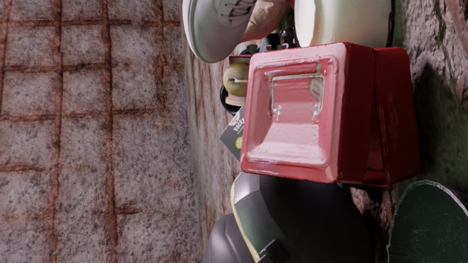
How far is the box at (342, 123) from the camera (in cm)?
62.2
